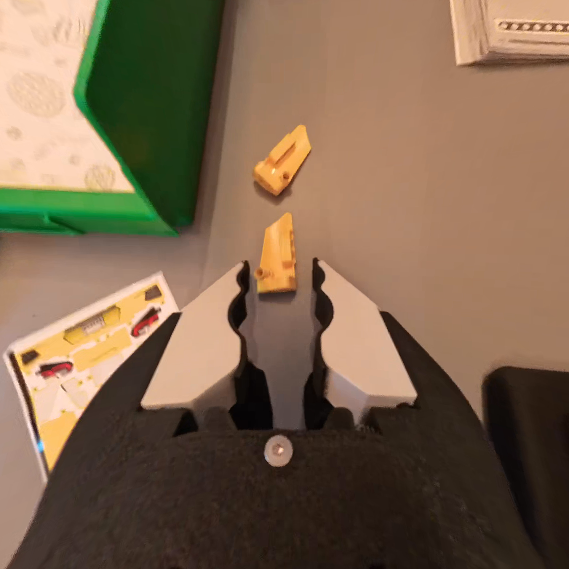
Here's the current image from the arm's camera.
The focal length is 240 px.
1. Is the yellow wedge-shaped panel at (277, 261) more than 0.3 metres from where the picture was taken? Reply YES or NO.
NO.
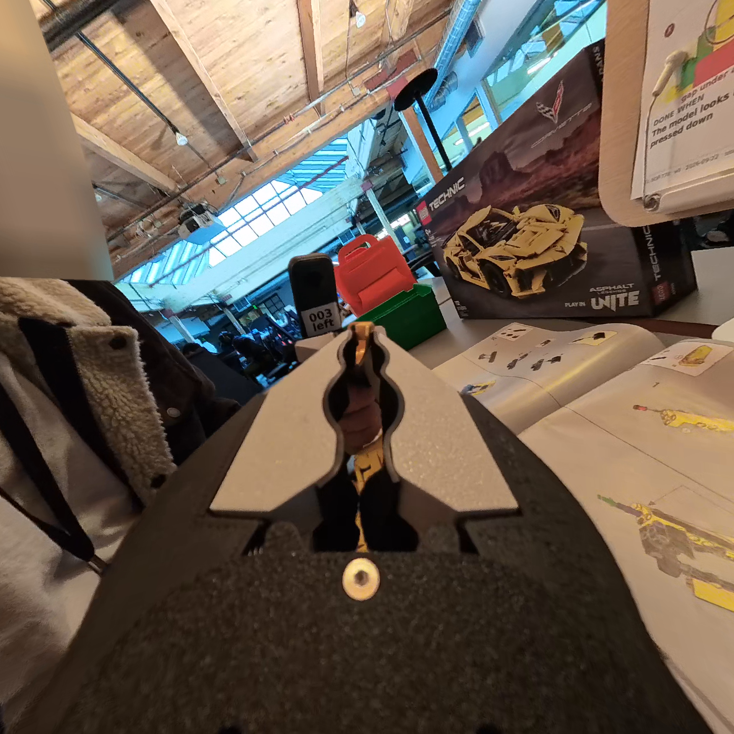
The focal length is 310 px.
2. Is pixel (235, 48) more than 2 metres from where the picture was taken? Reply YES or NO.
YES.
